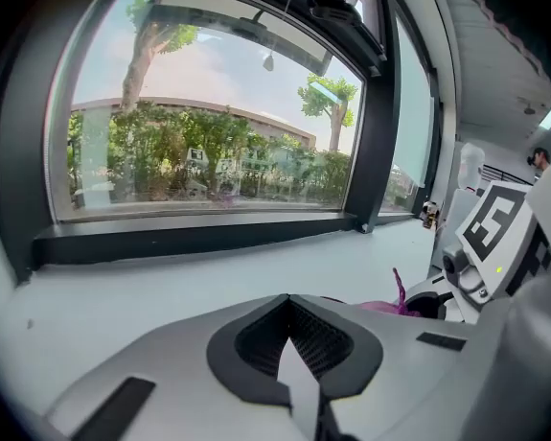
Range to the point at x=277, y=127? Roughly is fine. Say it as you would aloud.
Thirty-three centimetres.

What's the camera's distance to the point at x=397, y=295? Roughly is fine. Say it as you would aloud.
Twenty centimetres.

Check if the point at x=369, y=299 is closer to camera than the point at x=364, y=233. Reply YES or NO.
YES.

